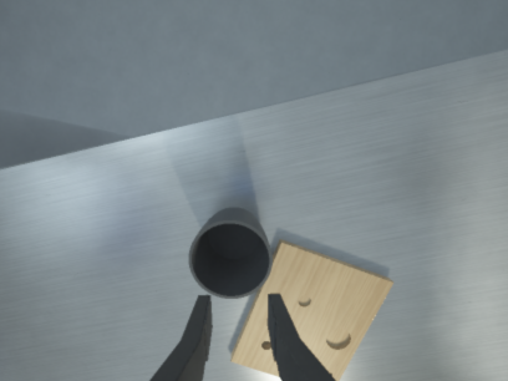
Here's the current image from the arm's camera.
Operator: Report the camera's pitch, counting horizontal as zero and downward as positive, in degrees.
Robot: 83
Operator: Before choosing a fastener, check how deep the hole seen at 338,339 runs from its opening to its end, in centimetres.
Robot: 0.5
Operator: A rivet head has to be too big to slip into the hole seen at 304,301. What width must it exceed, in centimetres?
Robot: 1.3
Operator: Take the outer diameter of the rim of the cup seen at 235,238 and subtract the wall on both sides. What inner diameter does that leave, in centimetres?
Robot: 5.7
